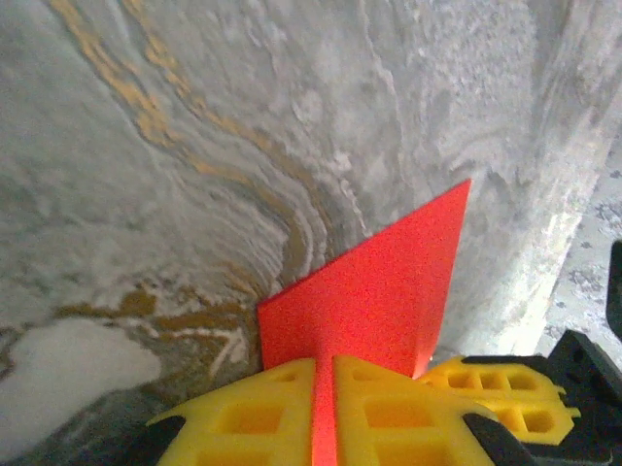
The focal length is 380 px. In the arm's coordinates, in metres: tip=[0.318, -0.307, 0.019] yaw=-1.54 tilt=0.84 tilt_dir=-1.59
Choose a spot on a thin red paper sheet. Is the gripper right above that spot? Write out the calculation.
Thin red paper sheet: at (372, 306)
Spot straight below the gripper: (306, 366)
Offset right in the picture ≈ 0.027 m
Offset up in the picture ≈ 0.003 m
Picture right, in the arm's axes = (cos(yaw), sin(yaw)) = (cos(-1.54), sin(-1.54)) = (0.031, -1.000)
Picture up, in the arm's axes = (-sin(yaw), cos(yaw)) = (1.000, 0.031)
Move = offset right * picture right + offset up * picture up = 0.027 * (0.031, -1.000) + 0.003 * (1.000, 0.031) = (0.004, -0.027) m
Target = tip + move = (0.318, -0.307) + (0.004, -0.027) = (0.322, -0.334) m
Length of the move = sqrt(0.004^2 + (-0.027)^2) = 0.027 m
Lined up (within 0.02 m)? 0.027 >= 0.02, so no
